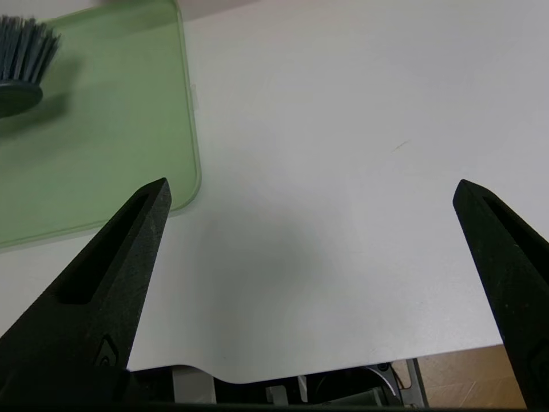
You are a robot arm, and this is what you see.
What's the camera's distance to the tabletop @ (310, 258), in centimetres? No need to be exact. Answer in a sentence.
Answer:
The distance between the lens and the tabletop @ (310, 258) is 35 centimetres.
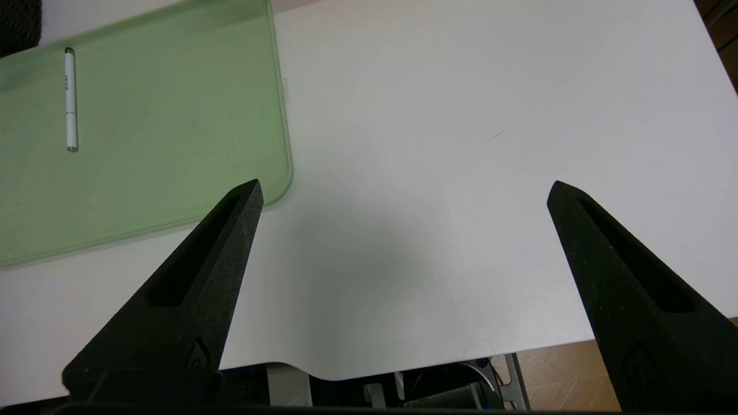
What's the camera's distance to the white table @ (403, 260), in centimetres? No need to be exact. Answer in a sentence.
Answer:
The distance between the lens and the white table @ (403, 260) is 34 centimetres.
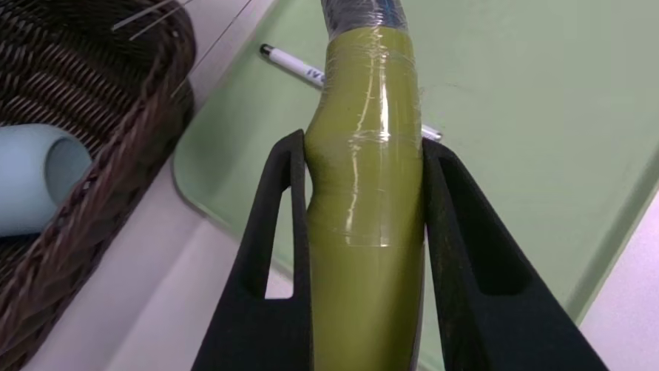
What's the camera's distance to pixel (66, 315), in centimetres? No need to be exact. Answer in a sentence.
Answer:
The distance between the lens and pixel (66, 315) is 33 centimetres.
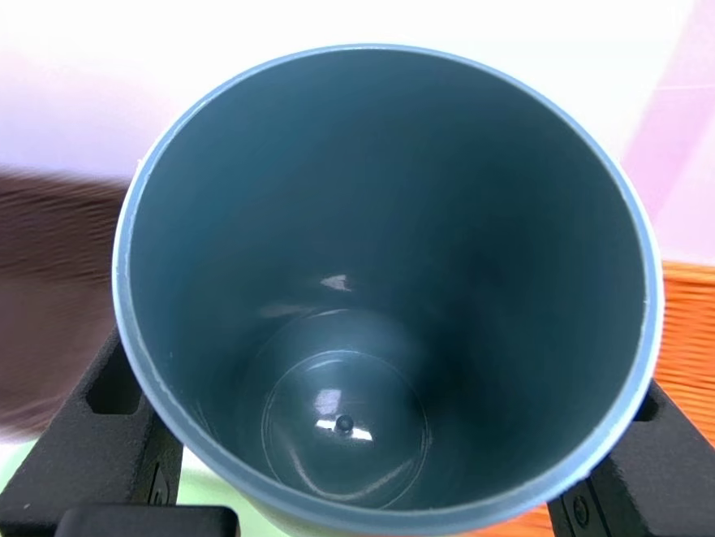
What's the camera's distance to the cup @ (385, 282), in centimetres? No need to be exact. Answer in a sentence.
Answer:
The distance between the lens and the cup @ (385, 282) is 15 centimetres.
